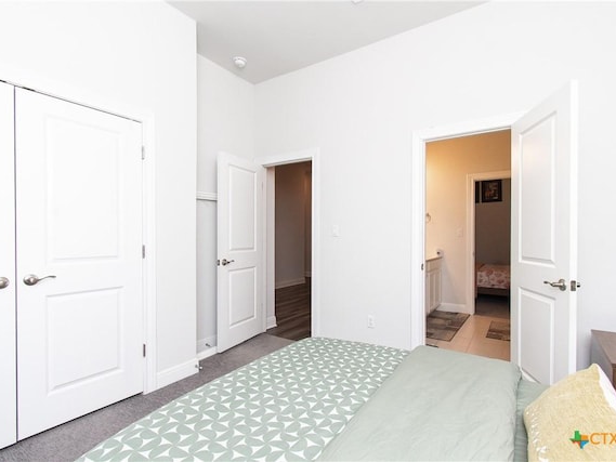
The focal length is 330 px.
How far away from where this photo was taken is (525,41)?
2.31 meters

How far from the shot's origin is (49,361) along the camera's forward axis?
200 centimetres

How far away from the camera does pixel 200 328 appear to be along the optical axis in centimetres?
322

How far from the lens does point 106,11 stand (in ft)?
7.28

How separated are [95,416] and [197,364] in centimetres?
80

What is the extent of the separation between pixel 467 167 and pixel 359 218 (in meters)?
2.52

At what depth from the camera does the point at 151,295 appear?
247 cm

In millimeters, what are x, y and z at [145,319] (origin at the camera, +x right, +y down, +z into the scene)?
(-1204, 660, 2452)

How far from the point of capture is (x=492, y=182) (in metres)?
6.52

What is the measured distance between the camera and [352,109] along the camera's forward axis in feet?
10.3

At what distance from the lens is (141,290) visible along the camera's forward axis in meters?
2.44

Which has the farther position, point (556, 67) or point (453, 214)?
point (453, 214)

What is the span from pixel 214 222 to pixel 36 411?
6.38 feet

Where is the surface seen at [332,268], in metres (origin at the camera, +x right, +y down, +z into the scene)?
(0.25, 0.38, 3.28)

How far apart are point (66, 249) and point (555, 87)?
3.41 meters

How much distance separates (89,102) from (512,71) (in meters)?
2.95

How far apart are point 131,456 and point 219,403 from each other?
32 centimetres

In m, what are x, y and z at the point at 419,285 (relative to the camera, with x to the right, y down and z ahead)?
(0.96, 0.47, 2.78)

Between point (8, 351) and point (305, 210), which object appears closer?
point (8, 351)

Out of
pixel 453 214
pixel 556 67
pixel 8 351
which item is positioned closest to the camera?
pixel 8 351

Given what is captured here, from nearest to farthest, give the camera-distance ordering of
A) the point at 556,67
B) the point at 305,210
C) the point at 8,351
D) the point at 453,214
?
the point at 8,351, the point at 556,67, the point at 453,214, the point at 305,210

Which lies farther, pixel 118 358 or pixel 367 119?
pixel 367 119

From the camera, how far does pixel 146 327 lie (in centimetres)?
246
